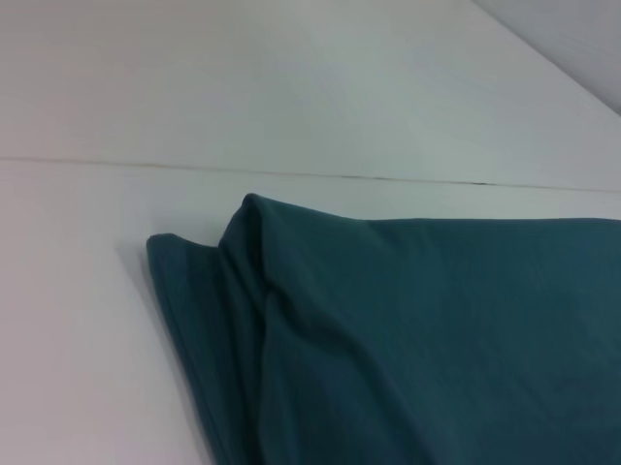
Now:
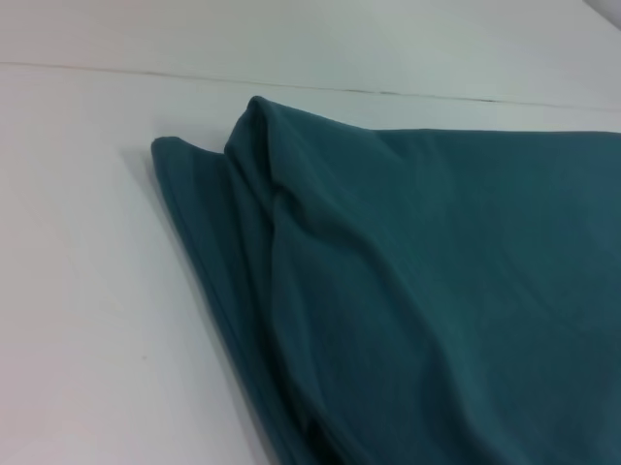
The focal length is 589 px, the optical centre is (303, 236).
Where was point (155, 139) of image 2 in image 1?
[151, 237]
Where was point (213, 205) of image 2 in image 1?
[206, 303]
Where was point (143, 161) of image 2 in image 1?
[137, 256]
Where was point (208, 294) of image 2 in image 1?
[197, 399]
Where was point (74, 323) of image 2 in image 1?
[58, 435]
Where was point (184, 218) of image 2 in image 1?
[176, 317]
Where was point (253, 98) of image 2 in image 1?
[248, 195]
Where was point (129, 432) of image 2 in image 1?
out of view
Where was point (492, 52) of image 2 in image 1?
[483, 135]
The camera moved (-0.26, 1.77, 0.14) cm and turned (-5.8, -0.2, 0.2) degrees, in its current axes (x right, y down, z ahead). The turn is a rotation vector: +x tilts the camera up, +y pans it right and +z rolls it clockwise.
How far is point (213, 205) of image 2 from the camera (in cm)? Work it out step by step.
In image 1: (206, 303)
Lens distortion: small
With the camera's turn undone = (206, 303) rotated by (5.8, 0.2, -0.2) degrees = (209, 243)
Disparity in y = 243 - 205 = 38 px
Pixels from centre = 243 - 236 = 7 px
Depth = (focal length * move down - pixels from centre * move ahead) / disparity = (589 * 1.77 - 7 * 0.14) / 38 = (1042.53 - 0.98) / 38 = 1041.55 / 38 = 27.4 cm
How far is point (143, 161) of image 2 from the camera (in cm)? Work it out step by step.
In image 1: (137, 256)
Lens distortion: small
With the camera's turn undone = (137, 256) rotated by (5.8, 0.2, -0.2) degrees = (139, 197)
Disparity in y = 197 - 161 = 36 px
Pixels from centre = 197 - 236 = -39 px
Depth = (focal length * move down - pixels from centre * move ahead) / disparity = (589 * 1.77 - (-39) * 0.14) / 36 = (1042.53 - (-5.46)) / 36 = 1047.99 / 36 = 29.1 cm
